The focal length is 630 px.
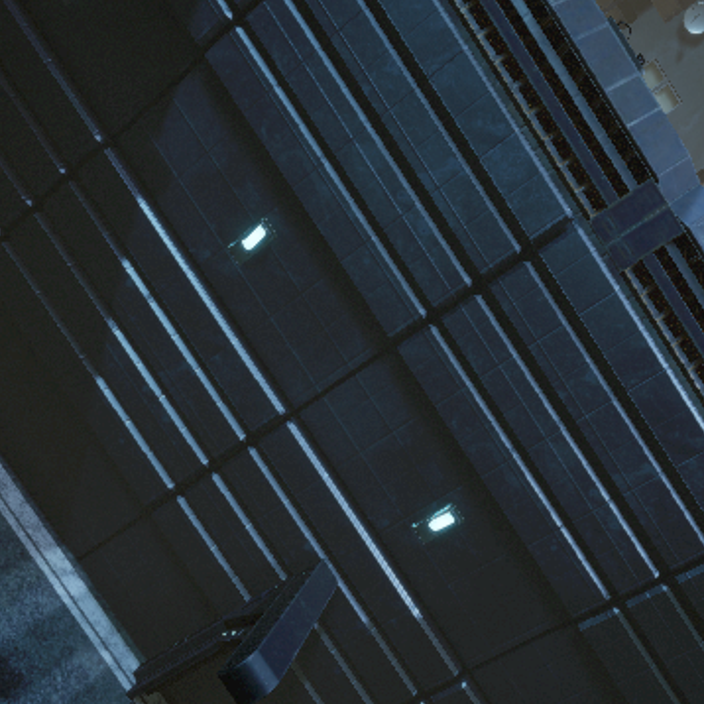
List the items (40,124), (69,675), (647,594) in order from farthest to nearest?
(40,124), (69,675), (647,594)

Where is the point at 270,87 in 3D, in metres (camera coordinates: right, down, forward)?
(-1.34, -4.37, 11.37)

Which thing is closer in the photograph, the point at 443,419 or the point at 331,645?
the point at 443,419

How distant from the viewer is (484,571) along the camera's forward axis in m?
11.2

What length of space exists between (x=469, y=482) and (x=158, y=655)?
24.2 ft

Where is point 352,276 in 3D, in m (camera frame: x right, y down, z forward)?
(0.05, -1.25, 11.22)

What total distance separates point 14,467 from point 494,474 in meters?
9.99

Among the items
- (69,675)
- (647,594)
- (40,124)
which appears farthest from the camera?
(40,124)

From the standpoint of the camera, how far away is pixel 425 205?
11080 mm

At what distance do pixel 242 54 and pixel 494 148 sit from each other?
15.0 feet

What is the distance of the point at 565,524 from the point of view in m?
10.8

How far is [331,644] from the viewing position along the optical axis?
38.8 ft

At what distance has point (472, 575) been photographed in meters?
11.2

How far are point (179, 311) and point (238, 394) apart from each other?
1.88 metres

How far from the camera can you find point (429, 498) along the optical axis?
1135 centimetres

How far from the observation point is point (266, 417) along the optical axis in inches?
463

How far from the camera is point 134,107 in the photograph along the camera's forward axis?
12202 millimetres

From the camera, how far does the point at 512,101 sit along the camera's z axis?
36.9ft

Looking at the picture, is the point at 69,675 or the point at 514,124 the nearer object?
the point at 514,124

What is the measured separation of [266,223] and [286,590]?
6632 mm

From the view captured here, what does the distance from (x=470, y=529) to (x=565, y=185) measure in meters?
6.27

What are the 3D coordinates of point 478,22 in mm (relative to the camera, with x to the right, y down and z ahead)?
(2133, -5351, 11140)

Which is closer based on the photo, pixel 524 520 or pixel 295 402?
pixel 524 520
